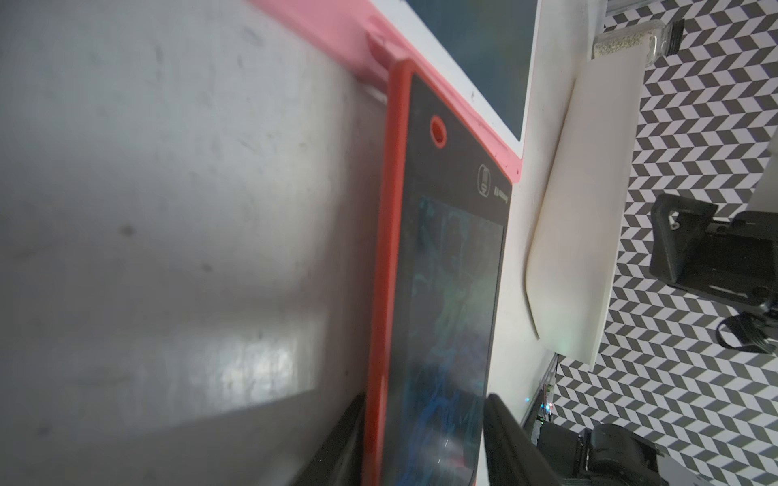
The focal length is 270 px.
fingertip advance needed to reach the red tablet: 0.8 inches
Wrist-cam up/down from the tool axis toward the red tablet: Up
the red tablet offset left or right of the gripper: Right 0.5 inches
